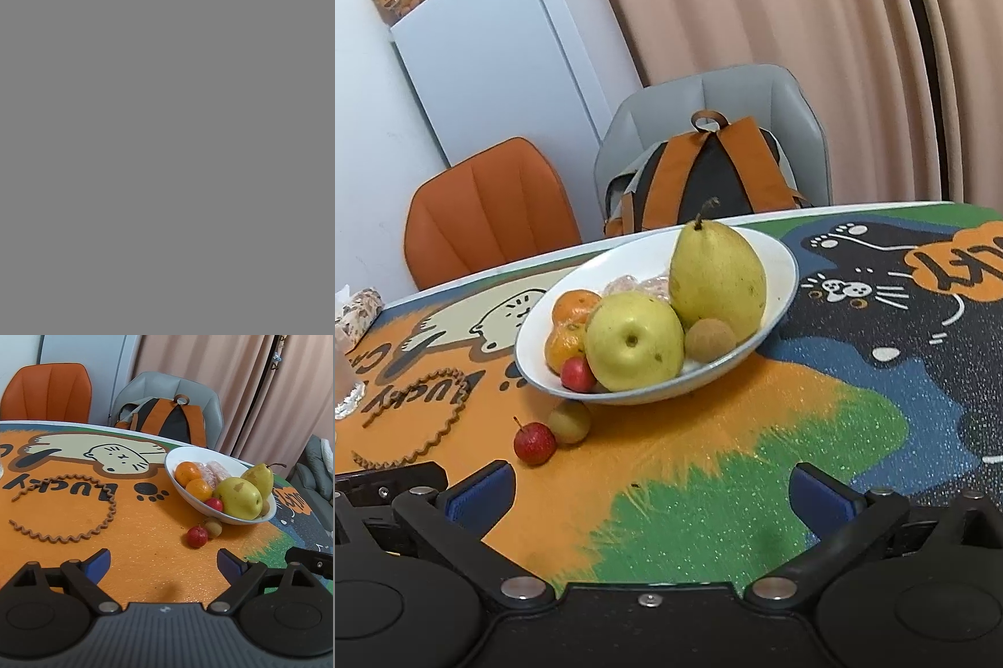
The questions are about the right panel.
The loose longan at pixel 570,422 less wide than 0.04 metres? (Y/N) Y
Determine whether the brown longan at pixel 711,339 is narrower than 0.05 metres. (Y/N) Y
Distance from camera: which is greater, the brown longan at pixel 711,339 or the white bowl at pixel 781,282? the white bowl
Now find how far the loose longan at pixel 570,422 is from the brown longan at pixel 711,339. 0.10 metres
